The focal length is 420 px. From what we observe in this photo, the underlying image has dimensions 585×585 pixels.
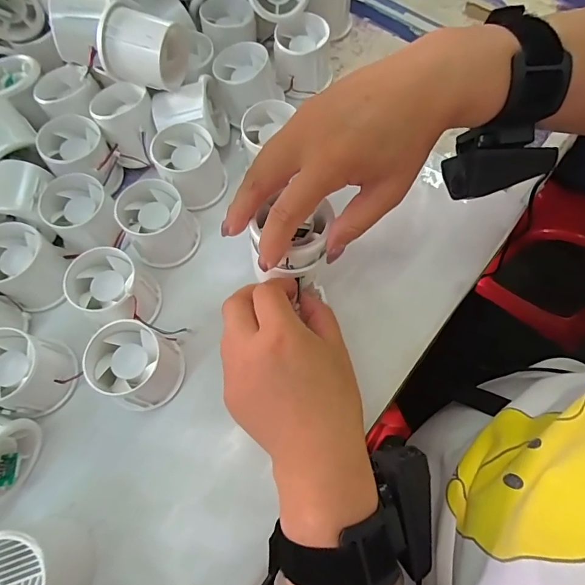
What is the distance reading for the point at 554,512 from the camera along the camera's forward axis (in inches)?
7.75

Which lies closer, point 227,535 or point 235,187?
point 227,535

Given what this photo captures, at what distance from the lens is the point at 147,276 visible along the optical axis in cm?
34.4

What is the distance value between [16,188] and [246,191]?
7.67 inches

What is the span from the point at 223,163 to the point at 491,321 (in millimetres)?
470

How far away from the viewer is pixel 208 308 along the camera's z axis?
1.112ft

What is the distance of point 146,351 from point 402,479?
0.613 feet

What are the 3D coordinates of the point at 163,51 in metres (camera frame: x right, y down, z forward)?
(-0.106, -0.197, 0.342)

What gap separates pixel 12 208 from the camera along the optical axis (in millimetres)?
315

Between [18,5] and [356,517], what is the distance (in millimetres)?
492

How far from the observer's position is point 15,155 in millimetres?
340

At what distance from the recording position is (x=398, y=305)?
1.124 feet

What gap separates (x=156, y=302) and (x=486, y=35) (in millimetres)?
283

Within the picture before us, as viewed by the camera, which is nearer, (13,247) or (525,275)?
(13,247)

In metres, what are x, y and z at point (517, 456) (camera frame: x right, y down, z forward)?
(0.140, 0.102, 0.260)

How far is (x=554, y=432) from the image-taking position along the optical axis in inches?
9.75

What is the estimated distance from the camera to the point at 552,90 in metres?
0.23

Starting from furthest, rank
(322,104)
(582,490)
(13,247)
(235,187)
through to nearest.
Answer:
(235,187) → (13,247) → (322,104) → (582,490)

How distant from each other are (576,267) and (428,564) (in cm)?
124.0

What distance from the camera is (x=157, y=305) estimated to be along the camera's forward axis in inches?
13.23

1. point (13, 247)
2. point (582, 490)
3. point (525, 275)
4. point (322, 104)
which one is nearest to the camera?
point (582, 490)

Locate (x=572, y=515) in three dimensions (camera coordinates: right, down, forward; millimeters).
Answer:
(128, 102, 191)

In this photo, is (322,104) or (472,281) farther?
(472,281)
